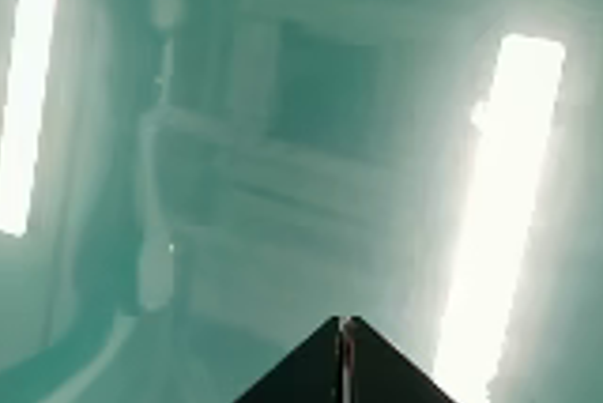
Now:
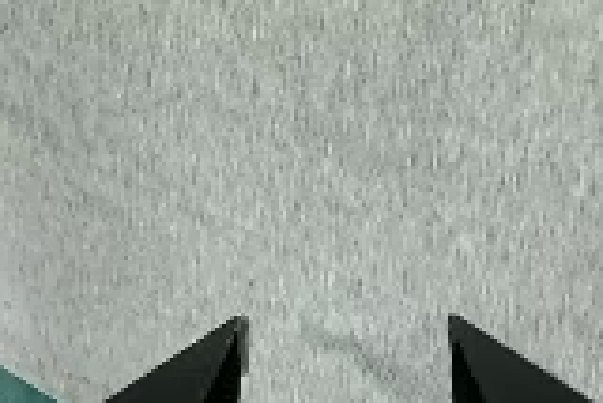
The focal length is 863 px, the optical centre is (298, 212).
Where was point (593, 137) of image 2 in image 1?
out of view
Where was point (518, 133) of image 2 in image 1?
out of view
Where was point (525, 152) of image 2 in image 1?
out of view
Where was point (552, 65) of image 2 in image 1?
out of view
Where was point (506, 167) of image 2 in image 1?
out of view
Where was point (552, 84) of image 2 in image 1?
out of view
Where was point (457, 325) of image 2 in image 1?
on the gripper
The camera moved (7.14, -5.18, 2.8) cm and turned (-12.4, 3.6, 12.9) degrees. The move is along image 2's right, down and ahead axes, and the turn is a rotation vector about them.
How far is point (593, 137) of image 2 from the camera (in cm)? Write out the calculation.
In image 1: out of view, so can't triangulate
Depth ~ 23.6 cm
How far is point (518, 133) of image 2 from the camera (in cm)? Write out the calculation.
In image 1: out of view, so can't triangulate
Depth ~ 24.5 cm
